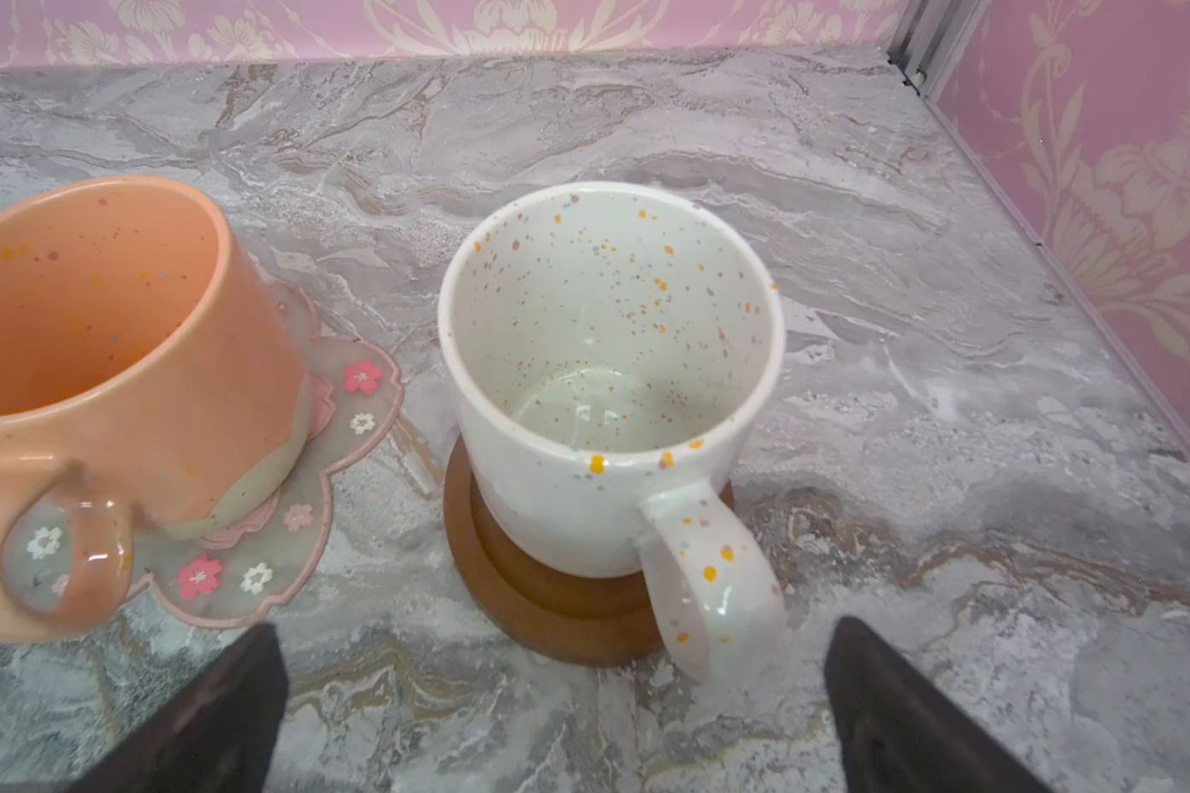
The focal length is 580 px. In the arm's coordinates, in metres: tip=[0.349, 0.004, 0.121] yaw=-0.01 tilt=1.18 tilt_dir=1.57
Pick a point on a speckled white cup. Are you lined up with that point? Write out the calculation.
Speckled white cup: at (603, 374)
Where the gripper would land if lowered straight down: (548, 750)
Gap right in the image ≈ 0.024 m
Gap up in the image ≈ 0.117 m
Image right, in the arm's axes = (cos(yaw), sin(yaw)) = (cos(-0.01), sin(-0.01)) = (1.000, -0.010)
Image up, in the arm's axes = (-sin(yaw), cos(yaw)) = (0.010, 1.000)
Move = gap right × image right + gap up × image up = 0.024 × (1.000, -0.010) + 0.117 × (0.010, 1.000) = (0.025, 0.117) m
New position = tip + move = (0.349, 0.004) + (0.025, 0.117) = (0.374, 0.121) m
Length of the move = √(0.025² + 0.117²) = 0.120 m
Lined up (within 0.02 m)? 0.120 ≥ 0.02, so no
